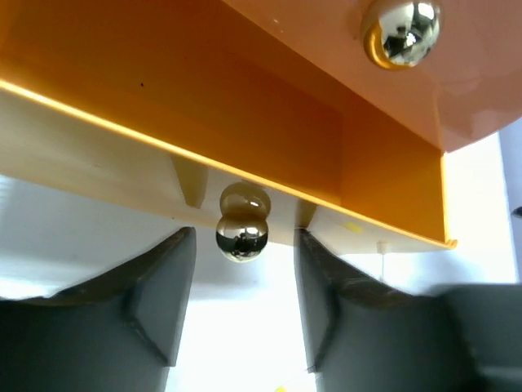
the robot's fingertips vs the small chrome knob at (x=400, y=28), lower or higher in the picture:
lower
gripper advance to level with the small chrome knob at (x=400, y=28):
1 centimetre
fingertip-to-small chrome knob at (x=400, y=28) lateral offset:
right by 5 centimetres
